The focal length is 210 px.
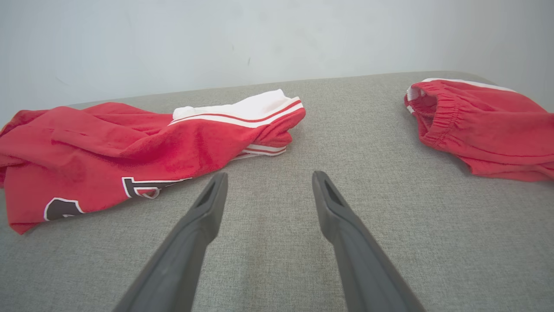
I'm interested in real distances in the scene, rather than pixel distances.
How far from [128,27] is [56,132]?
42.2 cm

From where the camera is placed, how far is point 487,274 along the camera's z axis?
0.472 ft

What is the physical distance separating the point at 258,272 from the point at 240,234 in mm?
36

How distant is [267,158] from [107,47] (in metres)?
0.597

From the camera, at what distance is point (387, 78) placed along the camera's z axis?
0.369 m

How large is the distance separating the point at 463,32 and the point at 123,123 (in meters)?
0.690

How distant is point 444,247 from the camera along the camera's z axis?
0.159 meters

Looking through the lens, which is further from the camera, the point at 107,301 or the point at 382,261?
the point at 107,301

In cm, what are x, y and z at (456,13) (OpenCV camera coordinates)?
(38.5, -33.9, 43.1)

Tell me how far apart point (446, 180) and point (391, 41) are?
0.430 m

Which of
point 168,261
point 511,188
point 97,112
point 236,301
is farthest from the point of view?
point 97,112

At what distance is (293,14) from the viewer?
0.458 m

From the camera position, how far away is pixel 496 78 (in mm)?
507

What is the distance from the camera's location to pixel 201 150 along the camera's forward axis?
0.695ft

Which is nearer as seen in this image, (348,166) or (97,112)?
(348,166)

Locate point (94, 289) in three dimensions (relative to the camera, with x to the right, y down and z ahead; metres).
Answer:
(-0.153, 0.099, 0.169)

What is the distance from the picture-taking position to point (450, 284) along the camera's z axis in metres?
0.143

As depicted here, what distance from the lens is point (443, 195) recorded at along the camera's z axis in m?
0.188

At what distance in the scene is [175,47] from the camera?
20.44 inches

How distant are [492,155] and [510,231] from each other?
67 millimetres

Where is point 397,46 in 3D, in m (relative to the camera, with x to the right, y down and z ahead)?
(0.280, -0.293, 0.484)

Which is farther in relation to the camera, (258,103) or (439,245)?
(258,103)

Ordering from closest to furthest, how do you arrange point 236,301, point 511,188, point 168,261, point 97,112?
point 168,261 < point 236,301 < point 511,188 < point 97,112
